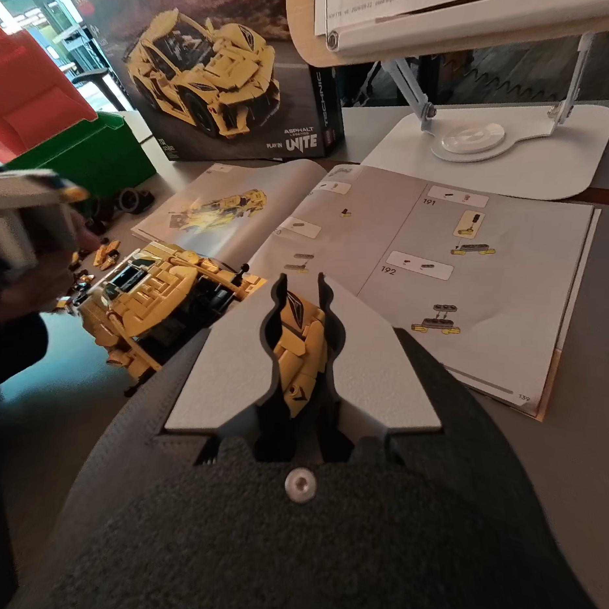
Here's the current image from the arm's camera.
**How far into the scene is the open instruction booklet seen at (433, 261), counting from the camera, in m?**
0.228 m

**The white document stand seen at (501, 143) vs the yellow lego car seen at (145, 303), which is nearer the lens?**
The yellow lego car

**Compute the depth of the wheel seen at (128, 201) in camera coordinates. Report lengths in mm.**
471 mm

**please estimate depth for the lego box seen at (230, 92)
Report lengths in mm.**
379 mm

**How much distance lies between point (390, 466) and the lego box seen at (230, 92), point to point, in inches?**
19.1 in

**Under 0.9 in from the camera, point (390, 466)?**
No

